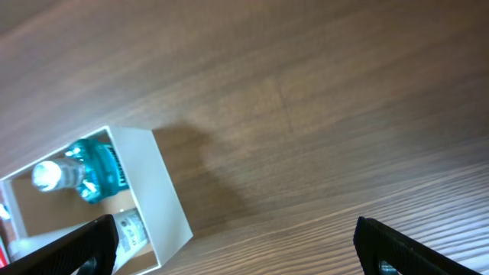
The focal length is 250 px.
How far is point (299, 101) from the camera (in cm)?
36.6
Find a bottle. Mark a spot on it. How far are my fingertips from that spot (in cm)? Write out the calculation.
Where the fingertips would meet: pixel (241, 227), depth ~ 9.5 cm
Bottle: pixel (87, 172), depth ~ 26.8 cm
Ahead = object depth - fingertip depth = 26.8 - 9.5 = 17.3 cm
Right of the fingertips ~ -16.8 cm
Down from the fingertips ~ 0.4 cm
Total distance = sqrt(ahead**2 + right**2 + down**2) = sqrt(17.3**2 + (-16.8)**2 + 0.4**2) = 24.1 cm
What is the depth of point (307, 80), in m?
0.36
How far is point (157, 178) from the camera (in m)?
0.36
